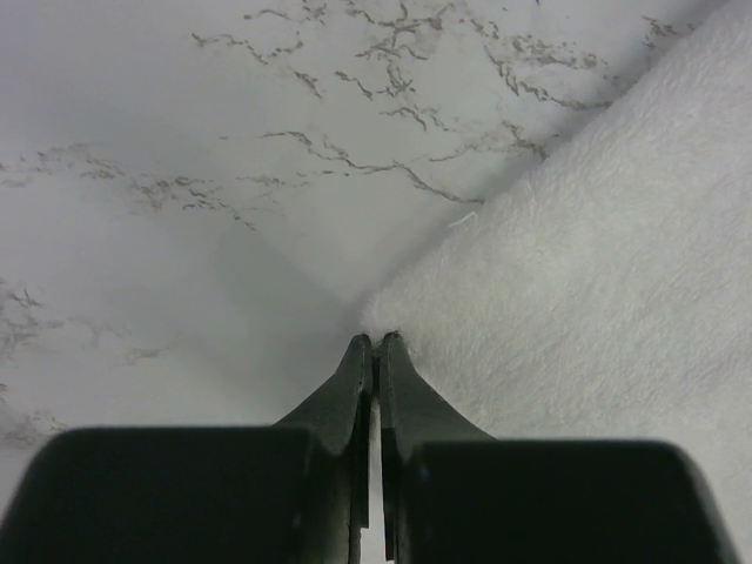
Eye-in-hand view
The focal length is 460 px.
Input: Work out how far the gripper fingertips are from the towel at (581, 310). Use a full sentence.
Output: The towel is located 2.6 in from the end effector's fingertips.
